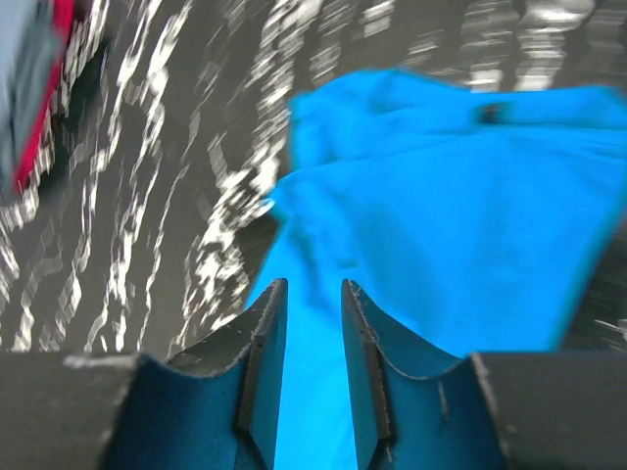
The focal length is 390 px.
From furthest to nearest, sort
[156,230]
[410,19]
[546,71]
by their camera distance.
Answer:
1. [156,230]
2. [410,19]
3. [546,71]

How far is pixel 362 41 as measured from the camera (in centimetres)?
32.3

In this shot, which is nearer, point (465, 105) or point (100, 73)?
point (465, 105)

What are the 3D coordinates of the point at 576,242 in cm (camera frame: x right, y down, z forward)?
(17.2, 0.2, 25.3)

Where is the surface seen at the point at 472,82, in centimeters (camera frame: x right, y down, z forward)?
(11.9, -12.0, 29.2)

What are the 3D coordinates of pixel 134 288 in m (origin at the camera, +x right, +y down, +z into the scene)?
(-0.176, 0.047, 0.368)

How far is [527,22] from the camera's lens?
0.932 ft

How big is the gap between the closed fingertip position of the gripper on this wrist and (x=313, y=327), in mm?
159

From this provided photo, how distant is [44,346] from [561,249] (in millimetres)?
482

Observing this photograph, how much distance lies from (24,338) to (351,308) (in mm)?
443

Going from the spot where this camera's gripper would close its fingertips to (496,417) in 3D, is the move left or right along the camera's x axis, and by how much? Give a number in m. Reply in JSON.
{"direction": "right", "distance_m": 0.016}

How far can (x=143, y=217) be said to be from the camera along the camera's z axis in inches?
14.70

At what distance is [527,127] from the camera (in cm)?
26.3

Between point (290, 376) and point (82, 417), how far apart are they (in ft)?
0.944

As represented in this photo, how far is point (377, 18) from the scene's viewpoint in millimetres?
320

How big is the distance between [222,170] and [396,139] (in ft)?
0.519

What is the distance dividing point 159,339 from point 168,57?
0.913 ft

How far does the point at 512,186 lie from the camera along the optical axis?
0.867 ft

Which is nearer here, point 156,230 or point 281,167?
point 281,167

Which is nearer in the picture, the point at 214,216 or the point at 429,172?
the point at 429,172

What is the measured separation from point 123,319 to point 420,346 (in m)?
0.358

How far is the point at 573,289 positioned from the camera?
253mm

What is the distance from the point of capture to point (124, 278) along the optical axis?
0.373m

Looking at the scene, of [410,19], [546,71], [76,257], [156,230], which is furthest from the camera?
[76,257]

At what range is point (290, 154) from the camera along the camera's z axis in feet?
1.090

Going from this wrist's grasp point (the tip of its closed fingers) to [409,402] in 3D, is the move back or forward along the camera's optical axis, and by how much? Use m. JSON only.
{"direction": "back", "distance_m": 0.100}

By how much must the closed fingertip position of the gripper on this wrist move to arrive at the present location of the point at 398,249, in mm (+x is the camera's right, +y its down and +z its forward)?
(62, -12, 136)
